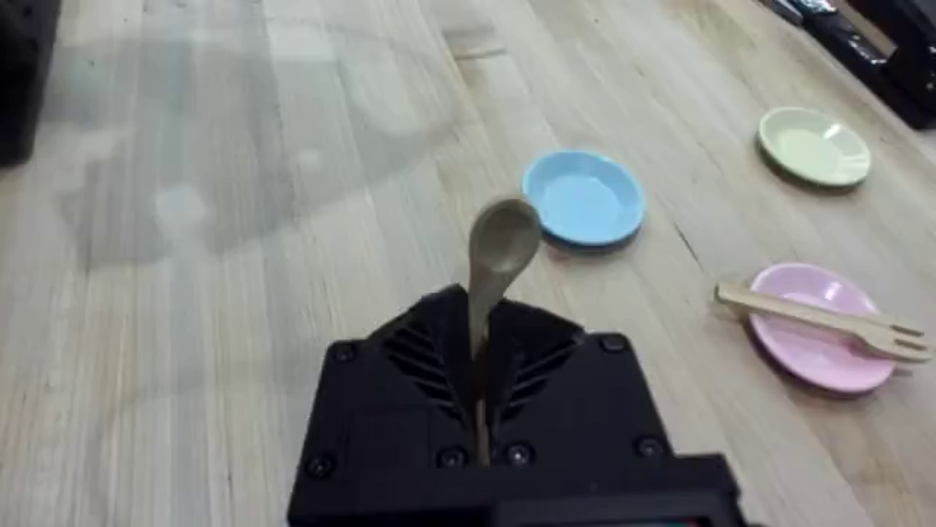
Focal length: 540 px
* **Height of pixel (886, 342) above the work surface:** 19 millimetres
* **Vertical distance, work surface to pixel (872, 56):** 17 millimetres
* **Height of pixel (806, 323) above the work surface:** 16 millimetres
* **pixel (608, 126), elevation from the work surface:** 0 millimetres
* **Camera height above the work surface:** 254 millimetres
